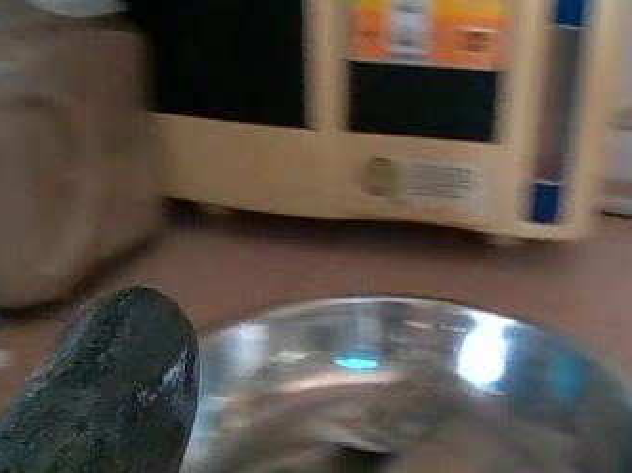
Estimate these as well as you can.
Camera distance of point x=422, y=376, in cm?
About 26.4 cm from the camera.
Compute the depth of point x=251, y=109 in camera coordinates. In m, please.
Its depth is about 0.375 m.
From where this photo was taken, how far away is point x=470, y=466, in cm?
Approximately 23.9 cm.
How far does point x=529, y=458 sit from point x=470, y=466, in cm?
Just about 2.0 cm.
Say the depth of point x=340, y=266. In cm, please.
Estimated at 38.1 cm.
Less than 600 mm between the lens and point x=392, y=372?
Yes
